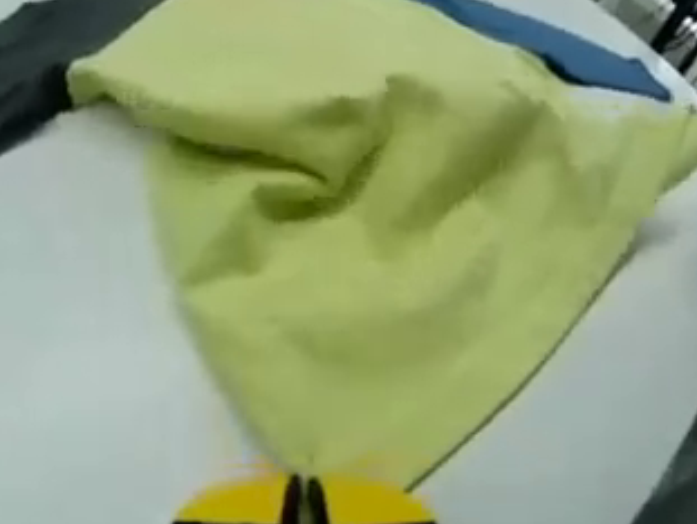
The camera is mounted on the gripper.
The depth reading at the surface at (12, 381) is 12 cm.
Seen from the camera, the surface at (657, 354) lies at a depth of 21 cm.
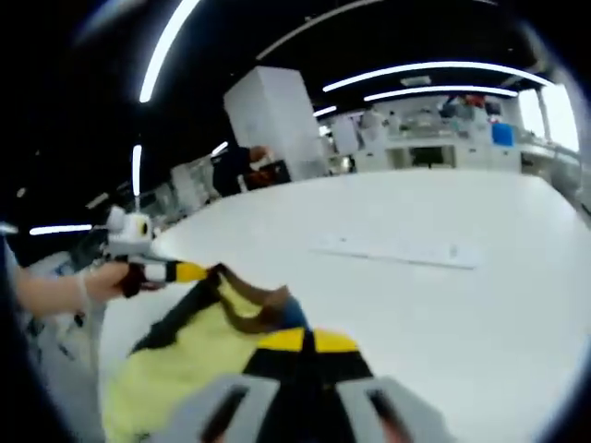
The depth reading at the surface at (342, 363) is 7 cm.
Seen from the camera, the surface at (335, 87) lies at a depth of 394 cm.
